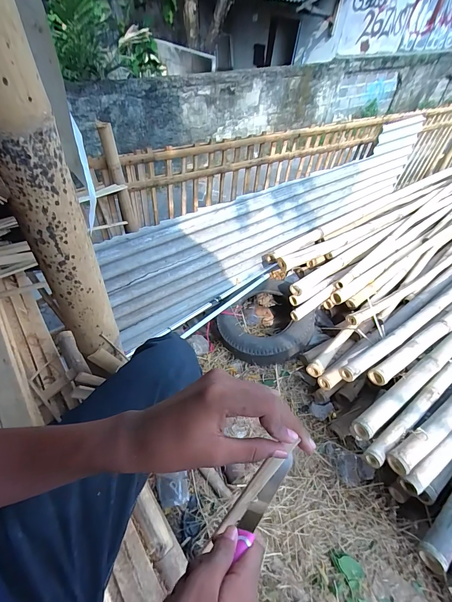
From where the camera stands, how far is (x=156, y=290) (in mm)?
1531

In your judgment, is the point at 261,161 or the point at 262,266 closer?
the point at 261,161

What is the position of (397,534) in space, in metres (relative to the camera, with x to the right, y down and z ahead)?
(0.676, 0.920, 1.149)

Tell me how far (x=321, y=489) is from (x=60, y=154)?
1409 millimetres

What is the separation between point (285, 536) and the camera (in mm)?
1076

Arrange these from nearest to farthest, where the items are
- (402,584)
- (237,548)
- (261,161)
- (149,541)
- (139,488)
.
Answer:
(237,548), (139,488), (149,541), (402,584), (261,161)

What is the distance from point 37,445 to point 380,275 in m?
1.917

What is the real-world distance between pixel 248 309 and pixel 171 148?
988 millimetres

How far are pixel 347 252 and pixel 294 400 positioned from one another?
987mm

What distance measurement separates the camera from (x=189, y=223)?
1.450m

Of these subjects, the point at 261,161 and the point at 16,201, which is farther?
the point at 261,161

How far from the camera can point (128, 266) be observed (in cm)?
138.1

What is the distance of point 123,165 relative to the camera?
4.441ft

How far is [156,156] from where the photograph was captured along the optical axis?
4.405 feet

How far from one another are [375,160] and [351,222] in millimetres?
443

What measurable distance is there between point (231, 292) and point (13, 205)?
152.8cm

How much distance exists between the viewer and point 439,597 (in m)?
1.056

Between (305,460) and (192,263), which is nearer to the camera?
(305,460)

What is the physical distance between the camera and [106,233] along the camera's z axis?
1384 millimetres

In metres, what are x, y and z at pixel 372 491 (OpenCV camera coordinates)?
(0.614, 0.799, 1.227)

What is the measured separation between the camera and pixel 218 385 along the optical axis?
22.2cm

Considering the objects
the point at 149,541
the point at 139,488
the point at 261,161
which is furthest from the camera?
the point at 261,161

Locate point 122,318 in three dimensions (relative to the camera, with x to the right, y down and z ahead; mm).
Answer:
(-532, 88, 1499)
